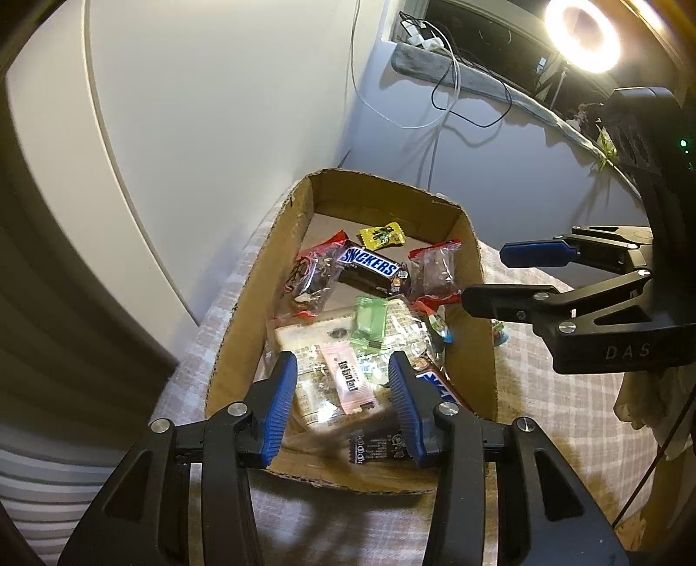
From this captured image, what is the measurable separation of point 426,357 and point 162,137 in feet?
0.65

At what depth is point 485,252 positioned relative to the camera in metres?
0.31

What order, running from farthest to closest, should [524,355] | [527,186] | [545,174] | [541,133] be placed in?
1. [527,186]
2. [545,174]
3. [541,133]
4. [524,355]

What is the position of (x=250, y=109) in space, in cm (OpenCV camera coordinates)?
(-7.5, -14.5, 17.0)

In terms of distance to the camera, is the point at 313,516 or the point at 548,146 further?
the point at 548,146

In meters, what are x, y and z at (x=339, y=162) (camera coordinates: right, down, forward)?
(-0.011, -0.296, 0.568)

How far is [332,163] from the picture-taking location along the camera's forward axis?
517 millimetres

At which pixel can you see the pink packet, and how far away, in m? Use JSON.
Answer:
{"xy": [348, 383], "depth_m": 0.148}

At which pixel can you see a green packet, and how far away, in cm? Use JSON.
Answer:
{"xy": [370, 322], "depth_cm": 17.8}

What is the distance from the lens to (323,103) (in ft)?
1.03

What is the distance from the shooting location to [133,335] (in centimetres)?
12.4

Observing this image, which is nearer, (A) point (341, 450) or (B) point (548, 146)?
(A) point (341, 450)

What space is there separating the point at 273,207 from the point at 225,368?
217 mm

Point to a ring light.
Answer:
[581, 32]

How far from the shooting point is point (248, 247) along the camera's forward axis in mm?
256

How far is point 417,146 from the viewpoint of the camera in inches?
23.07

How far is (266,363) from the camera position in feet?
0.59

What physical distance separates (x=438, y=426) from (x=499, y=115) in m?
0.67

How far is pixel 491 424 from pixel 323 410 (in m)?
0.10

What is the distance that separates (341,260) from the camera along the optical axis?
0.743 feet
